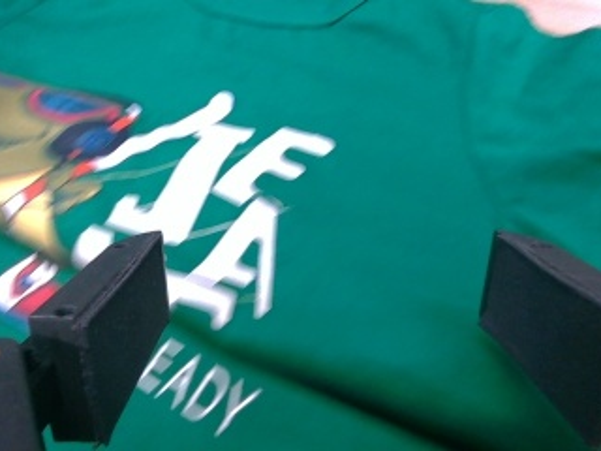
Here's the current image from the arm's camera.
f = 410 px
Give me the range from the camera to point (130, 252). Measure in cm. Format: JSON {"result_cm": 8.4}
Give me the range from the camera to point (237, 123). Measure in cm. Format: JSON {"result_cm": 18.5}
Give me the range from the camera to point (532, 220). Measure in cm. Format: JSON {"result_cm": 15.5}
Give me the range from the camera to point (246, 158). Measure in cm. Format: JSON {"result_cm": 17.4}
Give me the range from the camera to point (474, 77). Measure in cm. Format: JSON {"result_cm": 19.6}
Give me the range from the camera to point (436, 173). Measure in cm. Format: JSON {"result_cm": 16.6}
